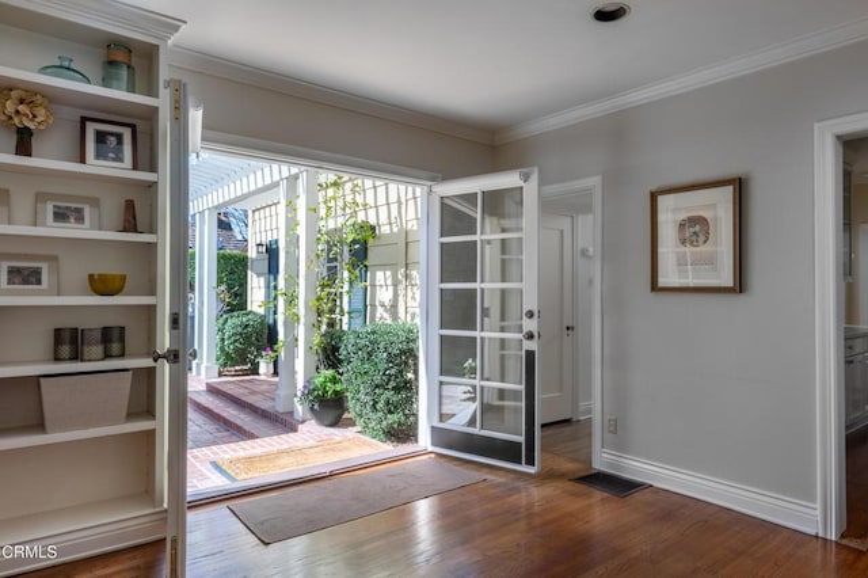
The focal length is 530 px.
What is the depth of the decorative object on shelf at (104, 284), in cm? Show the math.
Edge pixels: (88, 282), (126, 282)
Physical size ≈ 18.4 cm
Size in pixels = 126 − 88 = 38 px
Distance = focal length × physical size ÷ size in pixels = 530 × 18.4 ÷ 38 = 256.6 cm
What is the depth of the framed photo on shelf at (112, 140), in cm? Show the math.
Edge pixels: (79, 143), (137, 143)
Physical size ≈ 28.4 cm
Size in pixels = 137 − 79 = 58 px
Distance = focal length × physical size ÷ size in pixels = 530 × 28.4 ÷ 58 = 259.5 cm
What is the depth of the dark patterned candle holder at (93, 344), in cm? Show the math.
Edge pixels: (92, 327), (92, 361)
Physical size ≈ 15.9 cm
Size in pixels = 361 − 327 = 34 px
Distance = focal length × physical size ÷ size in pixels = 530 × 15.9 ÷ 34 = 247.9 cm
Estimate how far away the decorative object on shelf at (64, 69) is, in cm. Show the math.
Edge pixels: (39, 69), (90, 80)
Physical size ≈ 24.2 cm
Size in pixels = √((90 − 39)² + (80 − 69)²) = 52 px
Distance = focal length × physical size ÷ size in pixels = 530 × 24.2 ÷ 52 = 246.7 cm
